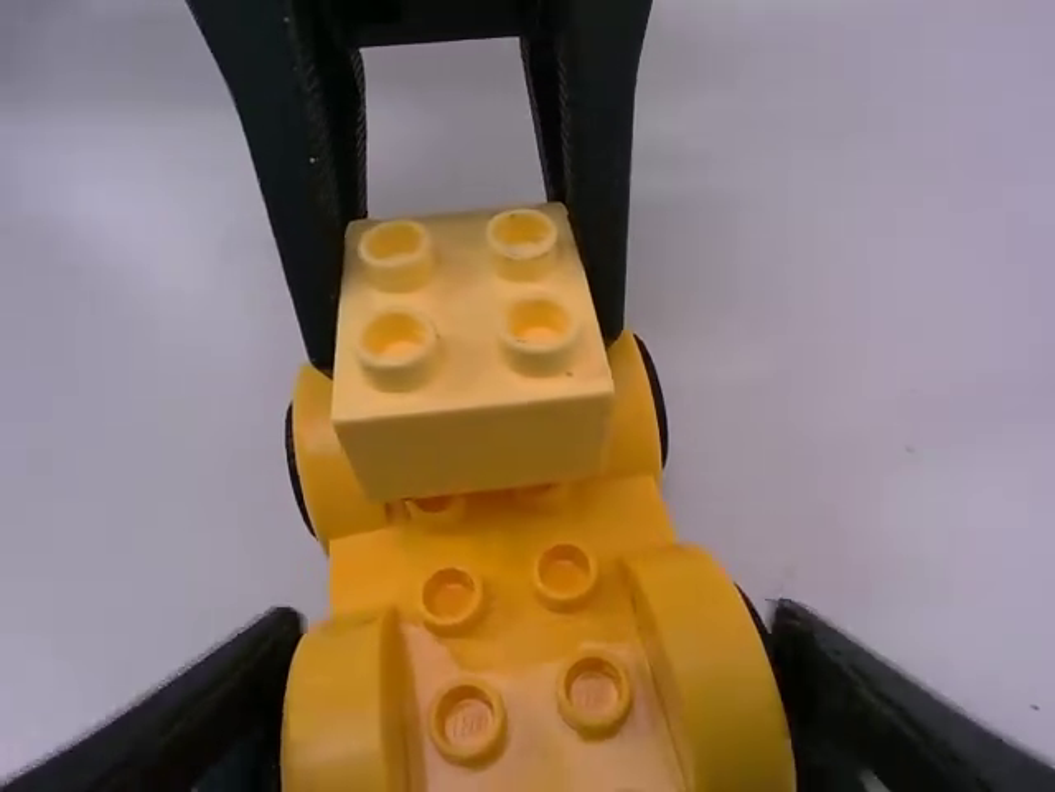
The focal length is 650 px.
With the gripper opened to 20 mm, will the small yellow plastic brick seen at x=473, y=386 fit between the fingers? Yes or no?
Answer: No
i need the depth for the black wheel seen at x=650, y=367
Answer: Approx. 107 mm
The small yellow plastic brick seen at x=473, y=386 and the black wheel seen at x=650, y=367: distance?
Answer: Approx. 42 mm
